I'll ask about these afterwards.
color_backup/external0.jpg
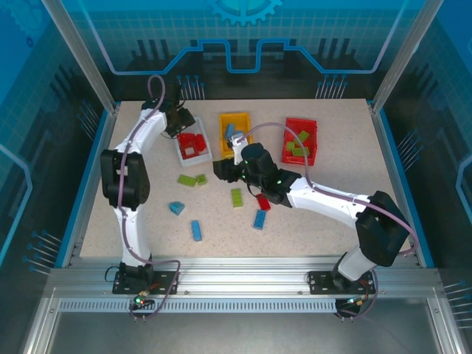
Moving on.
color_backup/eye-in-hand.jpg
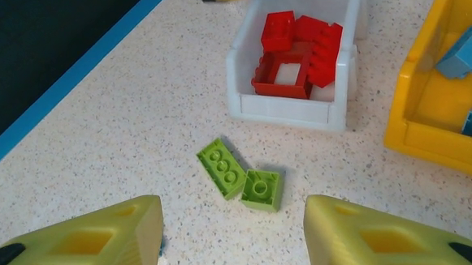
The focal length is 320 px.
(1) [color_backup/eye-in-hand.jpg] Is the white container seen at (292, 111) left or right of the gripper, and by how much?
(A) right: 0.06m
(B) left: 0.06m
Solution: (A)
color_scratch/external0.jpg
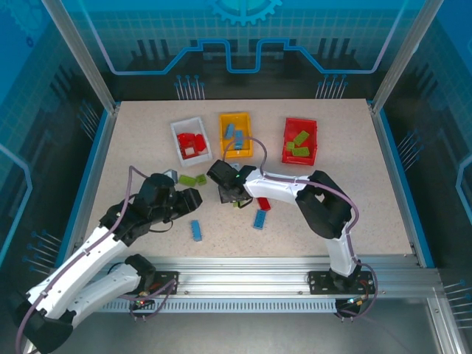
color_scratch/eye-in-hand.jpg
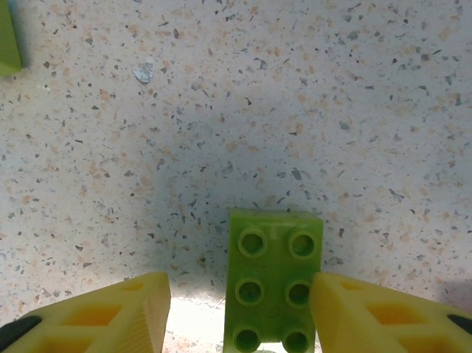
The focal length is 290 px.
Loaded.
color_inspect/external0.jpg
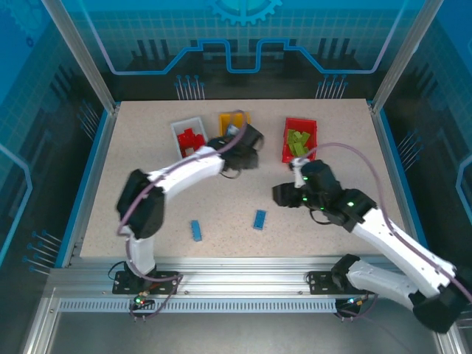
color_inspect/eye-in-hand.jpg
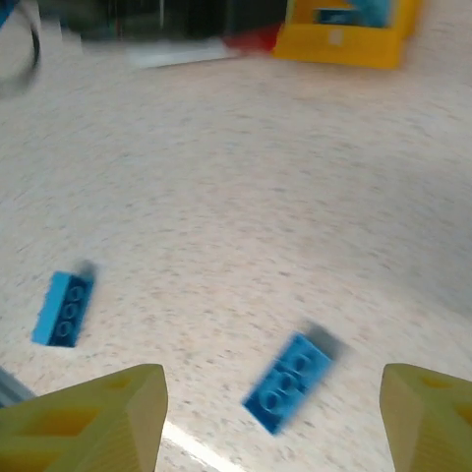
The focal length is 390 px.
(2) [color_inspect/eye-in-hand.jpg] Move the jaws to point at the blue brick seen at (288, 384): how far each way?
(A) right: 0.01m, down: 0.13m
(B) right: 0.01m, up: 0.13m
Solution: (A)
